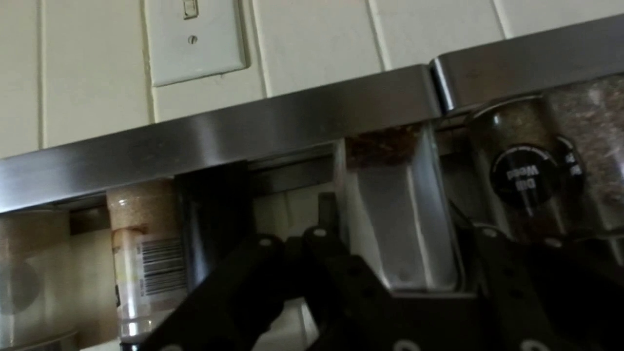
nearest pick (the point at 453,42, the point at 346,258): the point at 346,258
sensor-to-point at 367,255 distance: 14 centimeters
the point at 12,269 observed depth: 20 centimeters
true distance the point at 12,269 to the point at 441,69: 25 centimeters
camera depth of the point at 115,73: 26 centimeters
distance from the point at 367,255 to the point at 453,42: 18 centimeters
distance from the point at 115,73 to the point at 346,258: 24 centimeters
